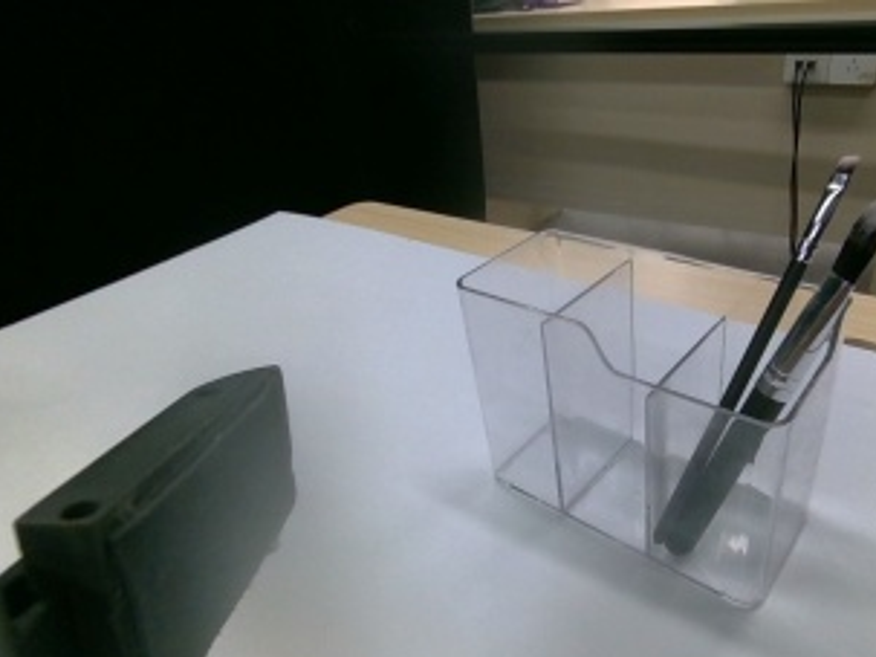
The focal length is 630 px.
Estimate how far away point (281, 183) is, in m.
1.019
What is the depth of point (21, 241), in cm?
74.1
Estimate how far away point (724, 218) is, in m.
1.521
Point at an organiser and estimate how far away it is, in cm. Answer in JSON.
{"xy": [605, 363], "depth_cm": 20.5}
